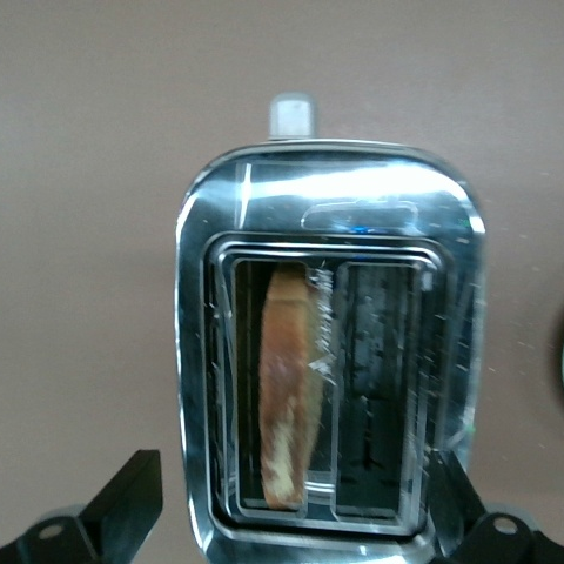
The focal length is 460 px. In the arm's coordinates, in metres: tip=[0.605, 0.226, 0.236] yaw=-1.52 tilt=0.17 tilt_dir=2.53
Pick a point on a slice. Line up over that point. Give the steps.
Slice: pixel (287, 388)
Spot straight below the gripper: (305, 428)
Gap right in the image ≈ -0.006 m
Gap up in the image ≈ 0.018 m
Image right, in the arm's axes = (cos(yaw), sin(yaw)) = (cos(-1.52), sin(-1.52)) = (0.051, -0.999)
Image up, in the arm's axes = (-sin(yaw), cos(yaw)) = (0.999, 0.051)
Move = gap right · image right + gap up · image up = -0.006 · (0.051, -0.999) + 0.018 · (0.999, 0.051) = (0.018, 0.007) m
Target = tip + move = (0.605, 0.226) + (0.018, 0.007) = (0.623, 0.233) m
Length of the move = √(0.018² + 0.007²) = 0.019 m
Lined up before the move (within 0.02 m)? 0.019 < 0.02, so yes
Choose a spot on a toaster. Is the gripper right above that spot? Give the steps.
Toaster: pixel (334, 183)
Spot straight below the gripper: (305, 428)
Gap right in the image ≈ 0.010 m
Gap up in the image ≈ 0.097 m
Image right, in the arm's axes = (cos(yaw), sin(yaw)) = (cos(-1.52), sin(-1.52)) = (0.051, -0.999)
Image up, in the arm's axes = (-sin(yaw), cos(yaw)) = (0.999, 0.051)
Move = gap right · image right + gap up · image up = 0.010 · (0.051, -0.999) + 0.097 · (0.999, 0.051) = (0.097, -0.005) m
Target = tip + move = (0.605, 0.226) + (0.097, -0.005) = (0.702, 0.221) m
Length of the move = √(0.097² + (-0.005)²) = 0.097 m
Lined up (within 0.02 m)? 0.097 ≥ 0.02, so no
